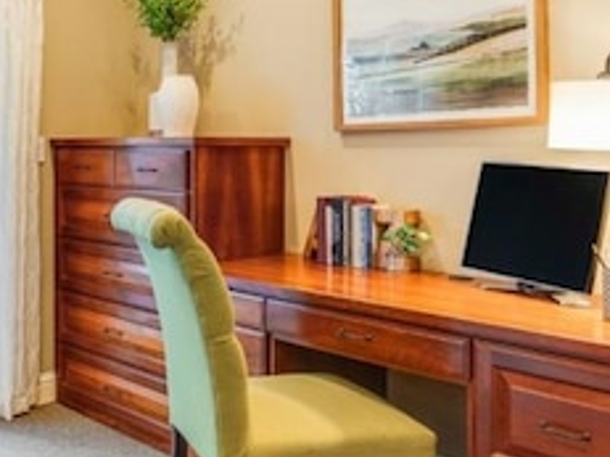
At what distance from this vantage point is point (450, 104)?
9.18ft

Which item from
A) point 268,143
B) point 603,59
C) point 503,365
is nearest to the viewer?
point 503,365

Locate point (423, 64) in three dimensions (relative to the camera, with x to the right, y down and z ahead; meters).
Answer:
(0.39, -0.57, 2.84)

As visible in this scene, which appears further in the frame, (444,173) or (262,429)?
(444,173)

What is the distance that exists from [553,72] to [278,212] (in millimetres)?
1161

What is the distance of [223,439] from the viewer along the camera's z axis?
6.64 ft

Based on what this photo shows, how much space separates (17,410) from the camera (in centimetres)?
339

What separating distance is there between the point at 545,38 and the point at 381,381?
128 centimetres

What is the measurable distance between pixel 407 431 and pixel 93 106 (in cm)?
218

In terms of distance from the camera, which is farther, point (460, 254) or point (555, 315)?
point (460, 254)

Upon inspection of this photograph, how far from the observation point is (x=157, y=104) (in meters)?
3.26

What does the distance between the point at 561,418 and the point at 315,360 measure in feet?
3.25

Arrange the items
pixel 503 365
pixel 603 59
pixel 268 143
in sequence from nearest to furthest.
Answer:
pixel 503 365 < pixel 603 59 < pixel 268 143

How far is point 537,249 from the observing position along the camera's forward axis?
249 centimetres

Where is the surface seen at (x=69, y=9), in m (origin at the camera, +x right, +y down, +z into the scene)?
(-1.08, -1.01, 3.50)

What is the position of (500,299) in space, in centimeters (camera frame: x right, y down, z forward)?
(52, 19, 242)

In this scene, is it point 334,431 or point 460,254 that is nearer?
point 334,431

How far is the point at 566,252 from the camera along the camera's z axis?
7.92ft

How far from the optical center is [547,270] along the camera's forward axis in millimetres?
2453

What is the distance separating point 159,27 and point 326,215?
3.62 feet

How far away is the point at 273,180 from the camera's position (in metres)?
3.23

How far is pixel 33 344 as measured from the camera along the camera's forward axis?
136 inches

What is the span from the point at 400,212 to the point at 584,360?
1.08 metres
